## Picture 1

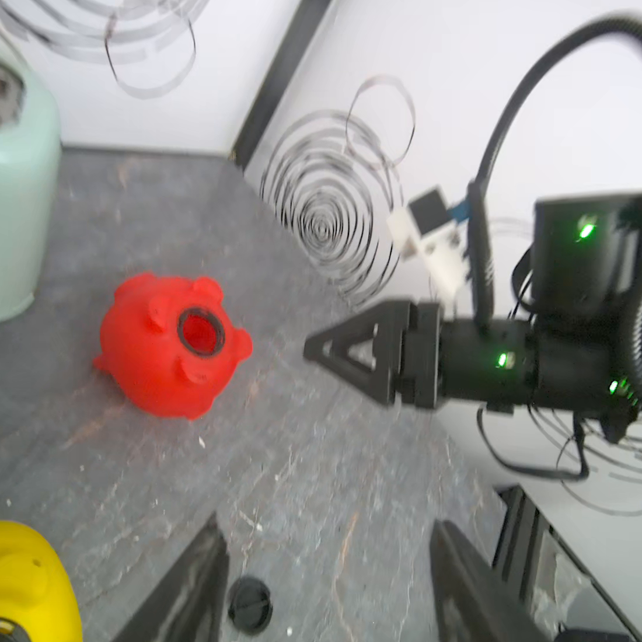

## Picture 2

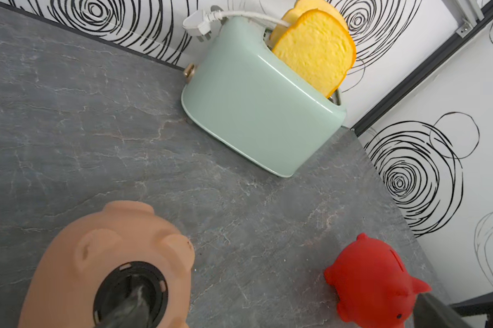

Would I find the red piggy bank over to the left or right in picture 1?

Left

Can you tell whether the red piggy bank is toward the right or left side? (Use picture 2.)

Right

